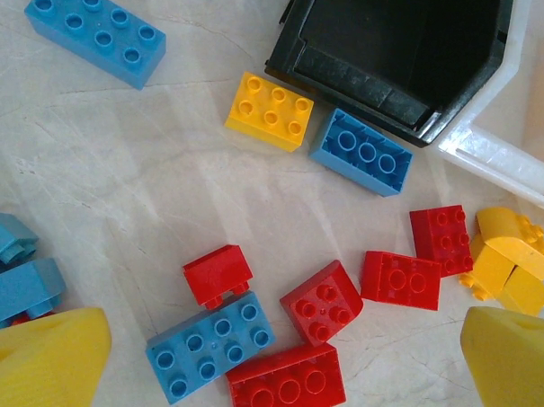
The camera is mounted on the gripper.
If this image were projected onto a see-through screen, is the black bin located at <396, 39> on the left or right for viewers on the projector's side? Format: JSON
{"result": "right"}
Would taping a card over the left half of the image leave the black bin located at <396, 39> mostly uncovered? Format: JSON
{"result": "yes"}
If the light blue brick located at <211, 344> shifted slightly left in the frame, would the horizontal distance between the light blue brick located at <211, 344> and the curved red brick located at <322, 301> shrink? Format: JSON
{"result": "no"}
